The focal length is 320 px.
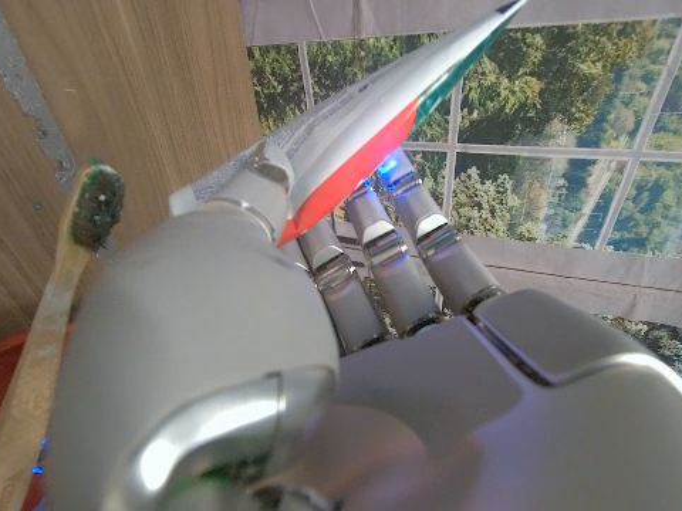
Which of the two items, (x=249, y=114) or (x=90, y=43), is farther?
(x=249, y=114)

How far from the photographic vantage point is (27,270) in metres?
0.268

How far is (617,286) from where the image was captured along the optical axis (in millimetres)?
403

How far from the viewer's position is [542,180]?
1.234 feet

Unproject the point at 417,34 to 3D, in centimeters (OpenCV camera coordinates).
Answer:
(8.7, -22.7, 35.6)

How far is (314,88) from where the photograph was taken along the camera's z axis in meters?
0.437

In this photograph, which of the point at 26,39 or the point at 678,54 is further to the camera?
the point at 678,54

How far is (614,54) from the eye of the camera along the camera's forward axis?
293 millimetres

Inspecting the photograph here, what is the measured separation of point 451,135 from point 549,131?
10.9 centimetres

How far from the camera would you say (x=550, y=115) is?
33.9 centimetres

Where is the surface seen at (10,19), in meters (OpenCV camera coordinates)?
(-0.223, -0.148, 0.240)

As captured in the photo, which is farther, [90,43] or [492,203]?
[492,203]

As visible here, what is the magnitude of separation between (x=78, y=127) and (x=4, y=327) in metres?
0.153

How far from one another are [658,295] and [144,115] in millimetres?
642

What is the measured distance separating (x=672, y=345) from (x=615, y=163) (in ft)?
0.921

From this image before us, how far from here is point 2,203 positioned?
249 mm

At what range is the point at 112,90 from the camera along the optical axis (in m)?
0.304

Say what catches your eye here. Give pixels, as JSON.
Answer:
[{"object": "toothpaste tube", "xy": [374, 129]}]
